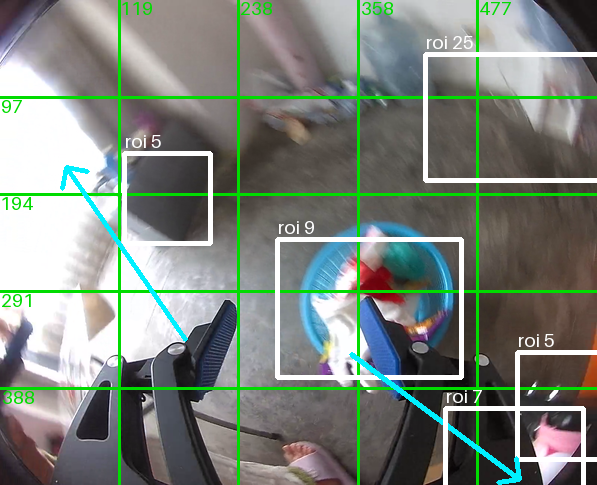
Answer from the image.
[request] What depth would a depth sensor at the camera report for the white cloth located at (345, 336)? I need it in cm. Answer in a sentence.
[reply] The depth of the white cloth located at (345, 336) is 31.3 cm.
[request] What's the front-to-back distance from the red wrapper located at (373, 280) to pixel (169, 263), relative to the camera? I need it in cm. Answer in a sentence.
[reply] With the red wrapper located at (373, 280) set to zero depth, pixel (169, 263) sits at 73.5 cm.
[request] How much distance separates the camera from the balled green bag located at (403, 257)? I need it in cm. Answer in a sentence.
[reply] The balled green bag located at (403, 257) has a depth from the camera of 32.5 cm.
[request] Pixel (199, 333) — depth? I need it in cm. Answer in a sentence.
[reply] Looking through the camera, pixel (199, 333) is about 8.7 cm away.
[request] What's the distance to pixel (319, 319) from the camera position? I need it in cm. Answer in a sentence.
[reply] From the viewpoint of this photo, pixel (319, 319) is 36.8 cm away.
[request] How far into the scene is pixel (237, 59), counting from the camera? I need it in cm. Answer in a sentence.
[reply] The estimated depth of pixel (237, 59) from the camera is 93.5 cm.
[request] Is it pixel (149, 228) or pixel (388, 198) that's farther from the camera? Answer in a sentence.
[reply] Between pixel (149, 228) and pixel (388, 198), the one lying at greater depth is pixel (149, 228).
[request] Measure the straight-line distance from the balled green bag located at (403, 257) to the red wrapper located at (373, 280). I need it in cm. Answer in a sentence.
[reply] The estimated distance from the red wrapper located at (373, 280) to the balled green bag located at (403, 257) is 6.4 cm.
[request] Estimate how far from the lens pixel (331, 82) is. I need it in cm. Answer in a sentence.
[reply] The camera is separated from pixel (331, 82) by 100.7 cm.
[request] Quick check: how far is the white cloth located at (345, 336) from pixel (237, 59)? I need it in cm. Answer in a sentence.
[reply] The Euclidean distance from the white cloth located at (345, 336) to pixel (237, 59) measures 139.7 cm.
